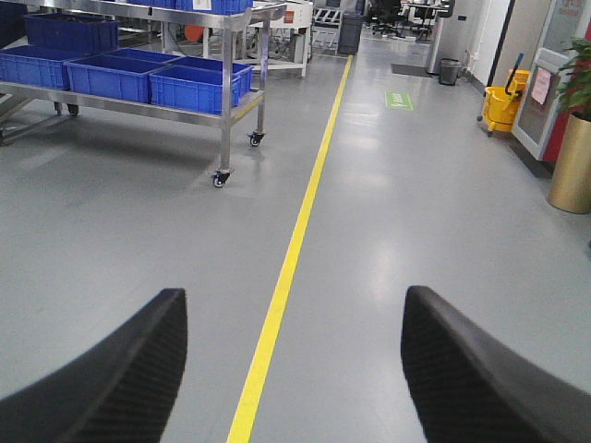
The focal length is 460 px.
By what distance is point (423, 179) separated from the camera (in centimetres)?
294.9

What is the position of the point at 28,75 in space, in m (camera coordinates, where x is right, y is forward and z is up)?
(-1.464, 2.520, 0.722)

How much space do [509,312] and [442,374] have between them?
1955 mm

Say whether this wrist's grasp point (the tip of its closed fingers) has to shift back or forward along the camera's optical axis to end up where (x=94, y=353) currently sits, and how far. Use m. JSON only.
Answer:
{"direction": "back", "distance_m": 0.035}

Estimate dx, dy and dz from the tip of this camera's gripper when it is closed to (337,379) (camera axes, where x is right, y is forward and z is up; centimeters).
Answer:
(13.0, 130.5, -50.9)

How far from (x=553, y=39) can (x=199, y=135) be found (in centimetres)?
260.0

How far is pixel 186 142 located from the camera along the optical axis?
3089 millimetres

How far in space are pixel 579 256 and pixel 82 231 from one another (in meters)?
2.360

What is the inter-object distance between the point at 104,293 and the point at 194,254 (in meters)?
0.396

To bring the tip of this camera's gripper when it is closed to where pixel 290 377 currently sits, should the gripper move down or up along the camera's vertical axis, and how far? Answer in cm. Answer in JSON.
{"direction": "down", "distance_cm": 49.9}

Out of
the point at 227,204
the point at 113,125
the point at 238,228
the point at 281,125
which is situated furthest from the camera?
the point at 281,125

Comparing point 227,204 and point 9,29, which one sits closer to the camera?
point 227,204

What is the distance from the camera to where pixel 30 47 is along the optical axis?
106.35 inches

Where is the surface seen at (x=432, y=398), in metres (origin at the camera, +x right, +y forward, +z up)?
(0.030, 0.100, -0.042)

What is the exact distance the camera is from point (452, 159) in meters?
3.360

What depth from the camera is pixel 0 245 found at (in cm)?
185.3

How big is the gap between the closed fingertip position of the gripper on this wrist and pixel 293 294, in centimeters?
168.2

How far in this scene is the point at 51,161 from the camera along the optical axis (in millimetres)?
2600

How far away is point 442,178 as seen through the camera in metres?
3.000

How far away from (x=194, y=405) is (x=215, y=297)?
0.472 metres

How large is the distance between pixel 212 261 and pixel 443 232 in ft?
3.932

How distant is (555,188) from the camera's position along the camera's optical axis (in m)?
2.772

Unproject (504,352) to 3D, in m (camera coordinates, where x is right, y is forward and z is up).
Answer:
(0.040, 0.087, -0.028)

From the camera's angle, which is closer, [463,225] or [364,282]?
[364,282]

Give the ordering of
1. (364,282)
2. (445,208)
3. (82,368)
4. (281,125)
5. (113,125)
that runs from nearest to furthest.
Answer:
1. (82,368)
2. (364,282)
3. (445,208)
4. (113,125)
5. (281,125)

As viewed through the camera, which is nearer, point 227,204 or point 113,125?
point 227,204

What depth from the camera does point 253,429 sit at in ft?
4.076
